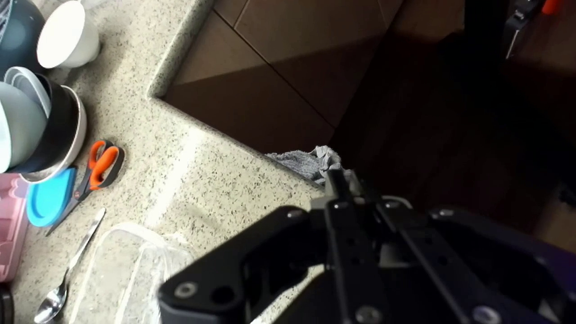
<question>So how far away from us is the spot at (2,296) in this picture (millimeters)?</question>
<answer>The depth is 540 millimeters.</answer>
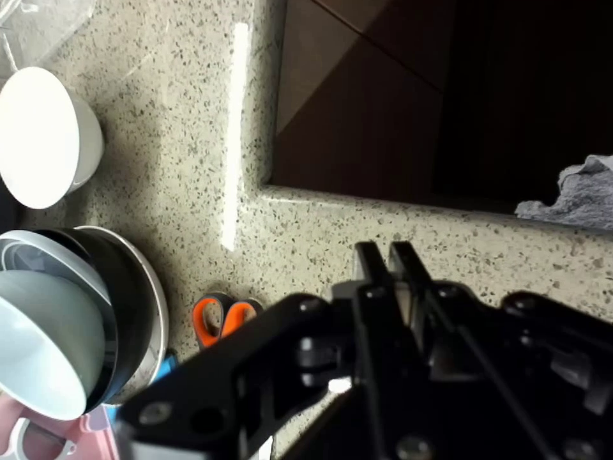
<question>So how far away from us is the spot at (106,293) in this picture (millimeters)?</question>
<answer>The depth is 364 millimeters.</answer>
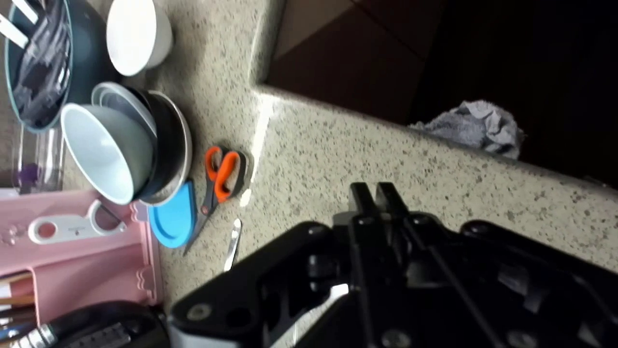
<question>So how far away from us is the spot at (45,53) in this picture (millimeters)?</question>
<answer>The depth is 536 millimeters.</answer>
